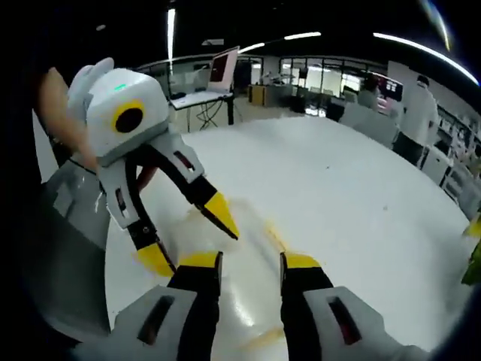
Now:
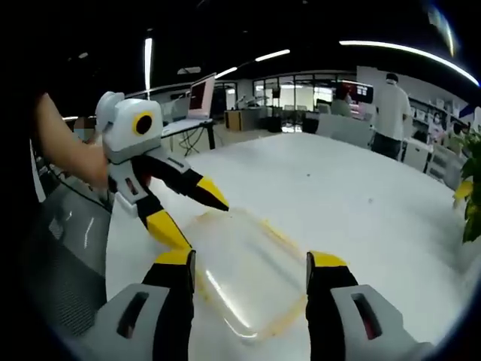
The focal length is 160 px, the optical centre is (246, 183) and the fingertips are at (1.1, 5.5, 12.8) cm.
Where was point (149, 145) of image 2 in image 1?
[149, 134]
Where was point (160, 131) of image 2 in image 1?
[160, 114]
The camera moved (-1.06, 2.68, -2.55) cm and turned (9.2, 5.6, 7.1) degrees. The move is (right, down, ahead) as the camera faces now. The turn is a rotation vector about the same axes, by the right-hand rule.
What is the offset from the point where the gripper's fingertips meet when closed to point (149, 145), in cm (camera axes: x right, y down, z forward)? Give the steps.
In image 1: (149, 134)
Lens distortion: too large to triangulate
Depth ≈ 17.5 cm
Right of the camera ≈ -12.4 cm
Down from the camera ≈ -4.9 cm
From the fingertips = (right, down, depth) − fingertips = (-12.4, -4.9, 17.5) − (1.1, 5.5, 12.8) = (-13.5, -10.4, 4.7) cm
Between the fingers? no
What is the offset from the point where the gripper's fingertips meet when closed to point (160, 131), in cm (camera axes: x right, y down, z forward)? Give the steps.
In image 1: (160, 114)
Lens distortion: too large to triangulate
Depth ≈ 17.7 cm
Right of the camera ≈ -11.0 cm
Down from the camera ≈ -6.7 cm
From the fingertips = (right, down, depth) − fingertips = (-11.0, -6.7, 17.7) − (1.1, 5.5, 12.8) = (-12.1, -12.2, 4.9) cm
Between the fingers? no
